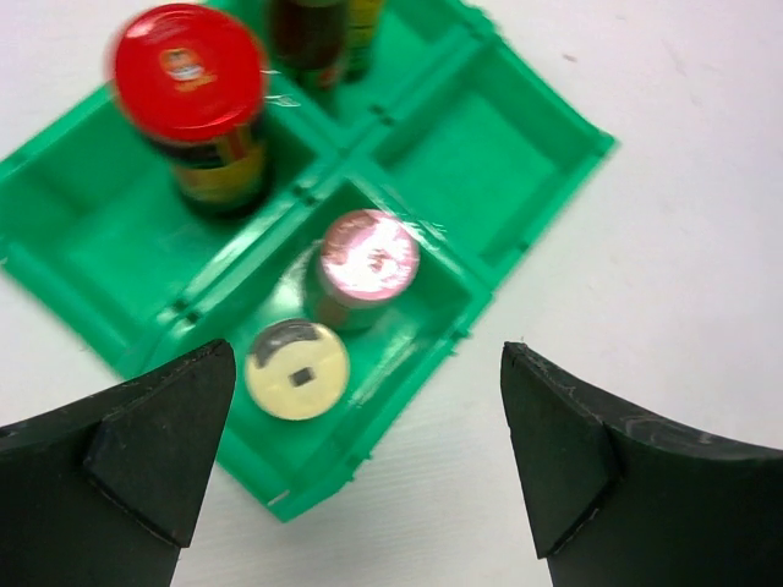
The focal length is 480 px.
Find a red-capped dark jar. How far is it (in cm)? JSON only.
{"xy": [308, 36], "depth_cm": 24.9}
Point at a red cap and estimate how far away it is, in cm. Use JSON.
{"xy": [189, 64], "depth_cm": 20.7}
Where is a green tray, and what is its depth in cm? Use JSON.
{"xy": [449, 140], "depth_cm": 37.8}
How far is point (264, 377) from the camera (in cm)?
21.8
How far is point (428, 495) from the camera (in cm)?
33.4
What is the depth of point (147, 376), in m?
0.11
